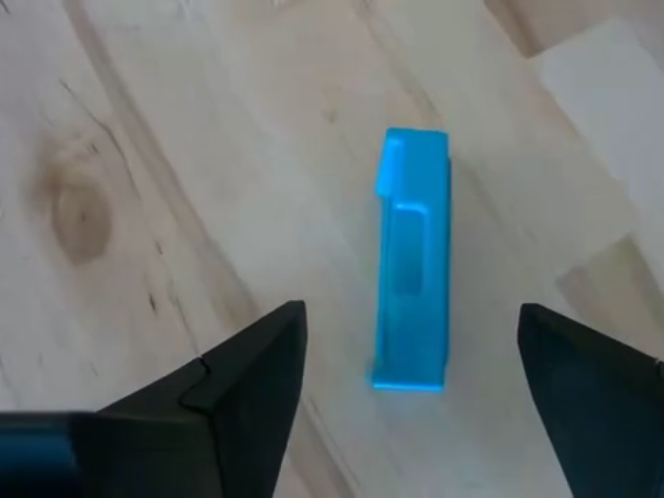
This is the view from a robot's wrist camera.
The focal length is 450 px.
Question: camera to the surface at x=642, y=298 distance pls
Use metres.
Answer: 0.133

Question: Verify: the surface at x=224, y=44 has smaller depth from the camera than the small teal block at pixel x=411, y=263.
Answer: No.

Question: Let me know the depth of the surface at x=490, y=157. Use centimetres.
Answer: 14.5

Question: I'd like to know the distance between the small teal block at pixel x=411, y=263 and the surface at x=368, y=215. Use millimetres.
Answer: 42

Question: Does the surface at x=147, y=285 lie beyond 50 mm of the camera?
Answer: Yes.

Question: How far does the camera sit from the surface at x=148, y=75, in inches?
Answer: 6.0

